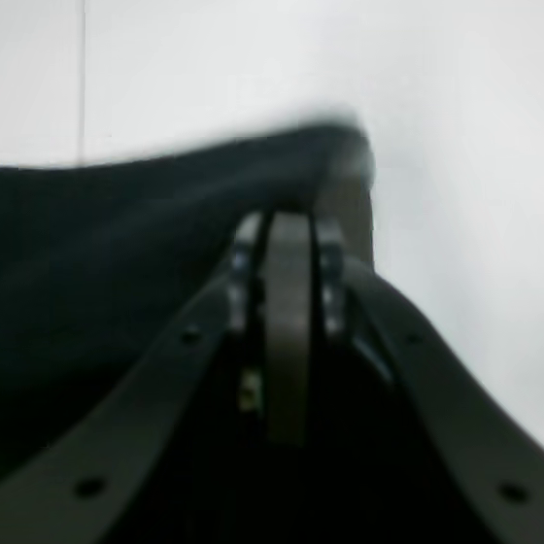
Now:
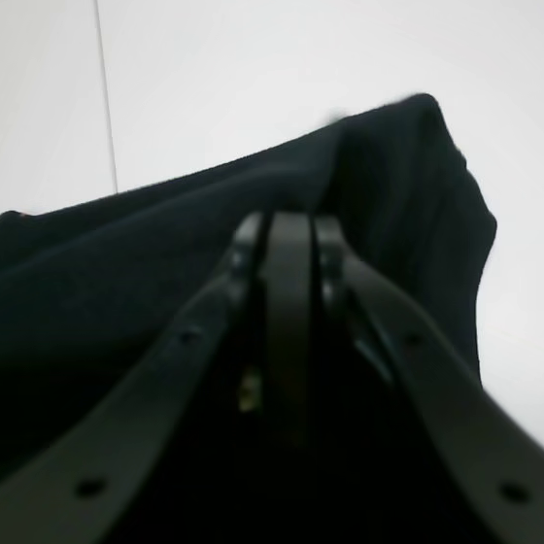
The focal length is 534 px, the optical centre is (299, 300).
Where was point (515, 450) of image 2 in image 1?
on the gripper
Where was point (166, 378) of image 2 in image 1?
on the gripper
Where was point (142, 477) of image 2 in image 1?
on the gripper
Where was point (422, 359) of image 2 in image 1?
on the gripper
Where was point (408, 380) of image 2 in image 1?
on the gripper
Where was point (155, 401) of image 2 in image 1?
on the gripper
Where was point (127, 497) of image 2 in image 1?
on the gripper
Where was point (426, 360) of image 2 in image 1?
on the gripper
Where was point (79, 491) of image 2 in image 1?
on the gripper
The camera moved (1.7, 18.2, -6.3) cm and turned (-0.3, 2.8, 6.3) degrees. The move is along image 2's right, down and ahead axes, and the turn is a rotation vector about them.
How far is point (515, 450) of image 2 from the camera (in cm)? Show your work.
Same point in image 1: it moves with the camera, so can't triangulate
Estimated depth ~ 6.2 cm
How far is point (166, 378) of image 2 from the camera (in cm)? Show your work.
Same point in image 1: it moves with the camera, so can't triangulate
Estimated depth ~ 7.7 cm
